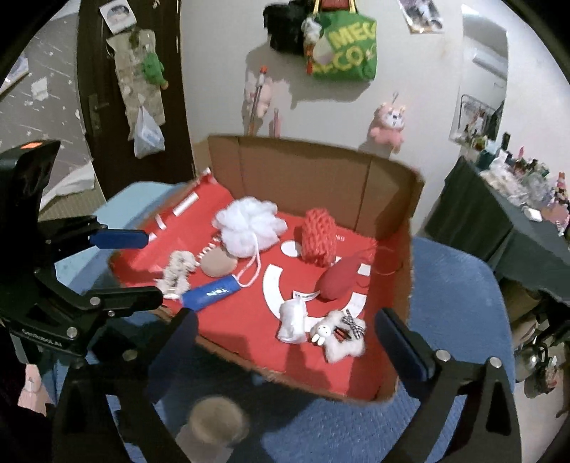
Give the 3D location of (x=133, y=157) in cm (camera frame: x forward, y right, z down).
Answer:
(103.4, -95.2, -56.0)

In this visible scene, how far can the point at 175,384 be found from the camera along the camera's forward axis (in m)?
0.179

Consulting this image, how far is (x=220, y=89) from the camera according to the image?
1.092 meters

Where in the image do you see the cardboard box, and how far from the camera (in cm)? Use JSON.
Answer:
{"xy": [314, 167], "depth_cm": 30.6}

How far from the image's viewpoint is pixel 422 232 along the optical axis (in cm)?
121.5

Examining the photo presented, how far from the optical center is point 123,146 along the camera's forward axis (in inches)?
36.69

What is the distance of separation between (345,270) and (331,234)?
0.178 ft

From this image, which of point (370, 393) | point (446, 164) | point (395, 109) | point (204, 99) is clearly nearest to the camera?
point (370, 393)

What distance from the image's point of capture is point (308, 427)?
0.156m

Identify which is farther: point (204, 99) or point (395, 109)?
point (204, 99)

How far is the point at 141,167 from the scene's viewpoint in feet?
3.703

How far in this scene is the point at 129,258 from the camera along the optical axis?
254 mm

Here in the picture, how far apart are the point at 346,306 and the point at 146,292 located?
219 mm

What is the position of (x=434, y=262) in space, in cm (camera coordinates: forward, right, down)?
(30.8, 25.1, 2.6)

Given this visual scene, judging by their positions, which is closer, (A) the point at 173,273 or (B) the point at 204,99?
(A) the point at 173,273

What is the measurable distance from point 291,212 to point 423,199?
1.090 meters

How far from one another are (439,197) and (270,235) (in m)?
1.208

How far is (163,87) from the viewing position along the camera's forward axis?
95.8 centimetres

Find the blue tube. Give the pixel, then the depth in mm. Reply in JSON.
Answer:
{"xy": [210, 294], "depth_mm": 246}
